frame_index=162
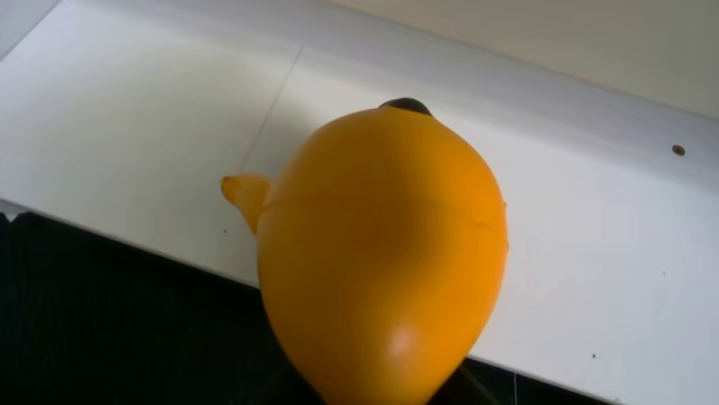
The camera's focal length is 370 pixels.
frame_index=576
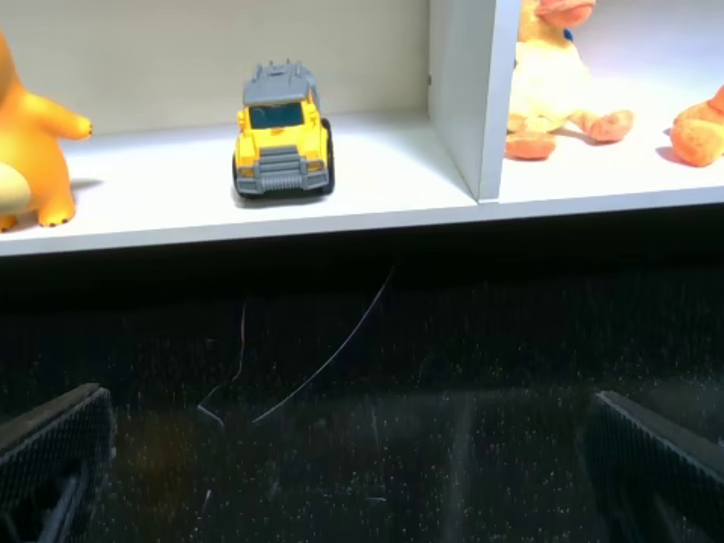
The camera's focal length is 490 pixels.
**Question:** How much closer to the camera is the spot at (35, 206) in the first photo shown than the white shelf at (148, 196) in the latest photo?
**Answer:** 15.1 cm

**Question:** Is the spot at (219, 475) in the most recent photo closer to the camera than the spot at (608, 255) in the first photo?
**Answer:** nope

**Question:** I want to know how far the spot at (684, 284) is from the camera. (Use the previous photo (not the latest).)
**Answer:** 19.1 cm

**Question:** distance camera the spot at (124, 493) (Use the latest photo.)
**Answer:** 24.7 cm

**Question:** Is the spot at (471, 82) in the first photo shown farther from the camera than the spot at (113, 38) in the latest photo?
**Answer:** nope

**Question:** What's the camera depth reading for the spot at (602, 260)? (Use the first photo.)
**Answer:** 19.3 cm

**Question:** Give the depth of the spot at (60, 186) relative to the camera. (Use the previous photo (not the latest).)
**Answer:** 18.6 cm

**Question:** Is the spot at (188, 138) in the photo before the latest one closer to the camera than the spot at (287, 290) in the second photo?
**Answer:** yep

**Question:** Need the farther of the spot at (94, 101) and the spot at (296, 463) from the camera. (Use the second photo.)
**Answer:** the spot at (94, 101)

